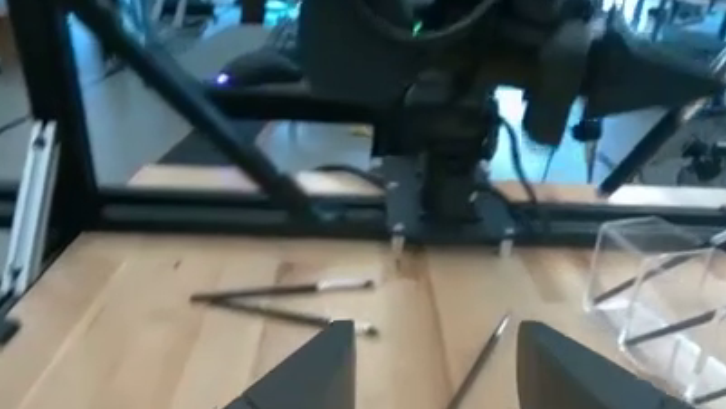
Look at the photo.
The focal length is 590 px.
- depth to the spot at (x=420, y=194): 617 millimeters
- dist the spot at (x=328, y=348) to the spot at (x=89, y=317): 421 millimeters
- viewer distance to the spot at (x=261, y=297): 486 millimeters
